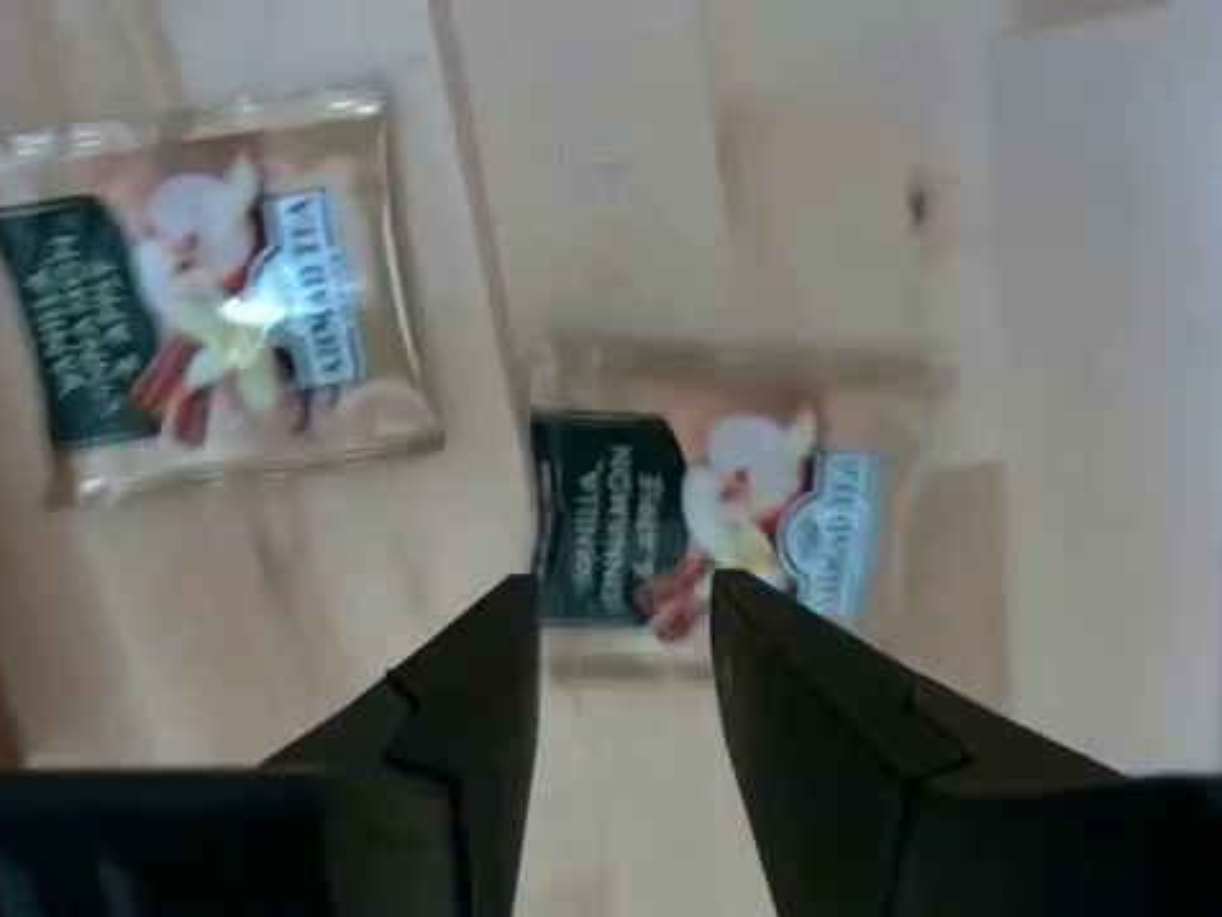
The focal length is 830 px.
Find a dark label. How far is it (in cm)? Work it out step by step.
Pixel: (57, 239)
Edges: (50, 204), (119, 440)
Span in the image = √((119 − 50)² + (440 − 204)²) = 246 px
Physical span ≈ 4.2 cm
Distance = focal length × physical span / span in the image = 830 × 4.2 / 246 = 14.2 cm
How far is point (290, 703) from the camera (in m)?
0.17
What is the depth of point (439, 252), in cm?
14.7
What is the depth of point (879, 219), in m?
0.15
